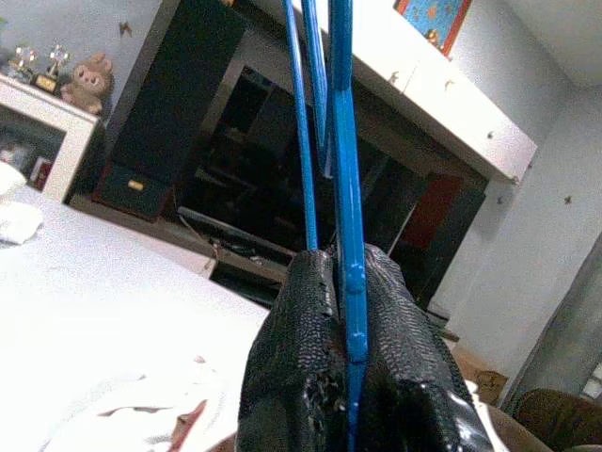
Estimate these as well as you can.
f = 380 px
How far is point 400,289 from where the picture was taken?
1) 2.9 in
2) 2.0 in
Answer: 1
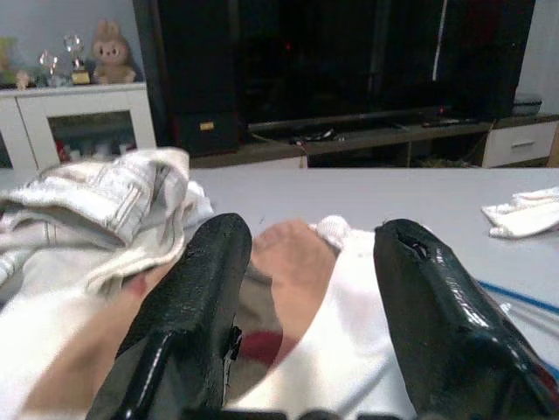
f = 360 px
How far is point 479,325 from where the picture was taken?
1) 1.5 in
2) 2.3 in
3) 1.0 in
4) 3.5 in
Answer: 2
